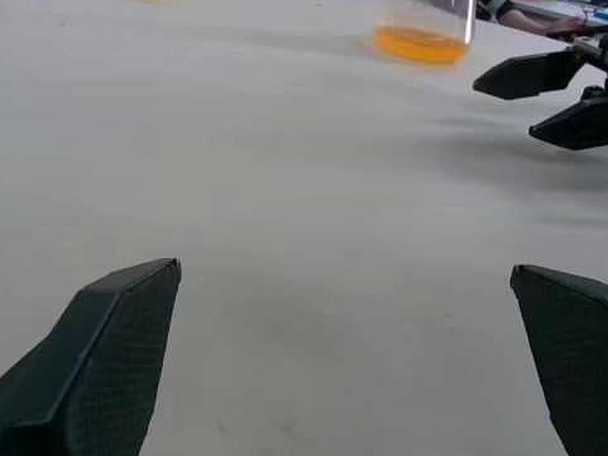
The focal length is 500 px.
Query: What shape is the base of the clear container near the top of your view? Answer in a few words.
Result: Round
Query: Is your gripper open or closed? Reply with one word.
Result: Open
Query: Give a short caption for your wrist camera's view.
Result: Robot grippers over a white table
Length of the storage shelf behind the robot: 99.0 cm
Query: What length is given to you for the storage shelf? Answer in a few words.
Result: 99.0 cm
Query: Which is at a greater distance from the camera, the spot at pixel (x=87, y=295) or the flask at (x=429, y=1)? Format: JSON
Result: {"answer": "flask at (x=429, y=1)"}
